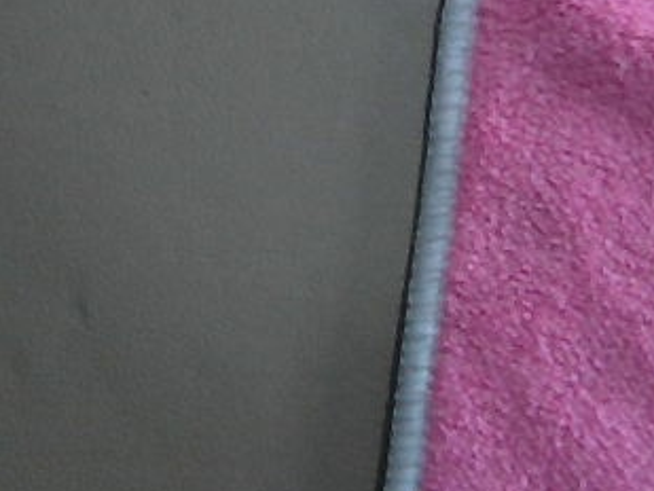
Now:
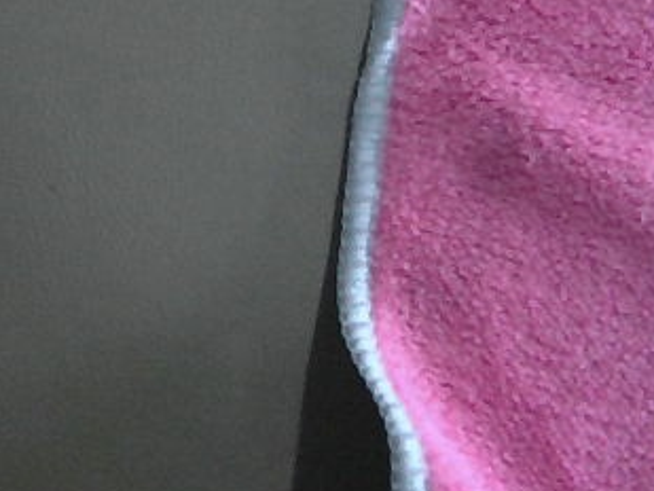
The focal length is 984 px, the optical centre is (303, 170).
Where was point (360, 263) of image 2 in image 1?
[446, 171]
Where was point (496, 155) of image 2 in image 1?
[586, 63]
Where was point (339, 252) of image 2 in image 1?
[426, 161]
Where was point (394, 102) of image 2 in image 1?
[482, 10]
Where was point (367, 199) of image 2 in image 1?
[454, 107]
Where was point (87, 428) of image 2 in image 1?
[180, 327]
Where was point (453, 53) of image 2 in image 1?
out of view
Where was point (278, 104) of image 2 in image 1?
[366, 12]
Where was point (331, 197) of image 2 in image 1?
[419, 104]
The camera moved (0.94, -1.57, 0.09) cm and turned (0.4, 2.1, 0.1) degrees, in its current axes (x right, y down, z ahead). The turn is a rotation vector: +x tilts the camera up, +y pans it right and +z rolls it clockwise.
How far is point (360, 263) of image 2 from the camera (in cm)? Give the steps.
In image 1: (446, 171)
Lens distortion: small
Corrected for the turn = (446, 171) rotated by (-0.4, -2.1, -0.1) degrees = (409, 178)
Parallax in y = 178 - 263 = -85 px
Pixels from centre = 178 - 170 = 8 px
Depth = (focal length × move down - pixels from centre × move ahead) / parallax = (984 × (-1.57) - 8 × 0.09) / (-85) = (-1544.88 - 0.72) / (-85) = -1545.6 / (-85) = 18.2 cm
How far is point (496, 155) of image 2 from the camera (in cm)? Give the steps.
In image 1: (586, 63)
Lens distortion: small
Corrected for the turn = (586, 63) rotated by (-0.4, -2.1, -0.1) degrees = (547, 70)
Parallax in y = 70 - 155 = -85 px
Pixels from centre = 70 - 170 = -100 px
Depth = (focal length × move down - pixels from centre × move ahead) / parallax = (984 × (-1.57) - (-100) × 0.09) / (-85) = (-1544.88 - (-9)) / (-85) = -1535.88 / (-85) = 18.1 cm
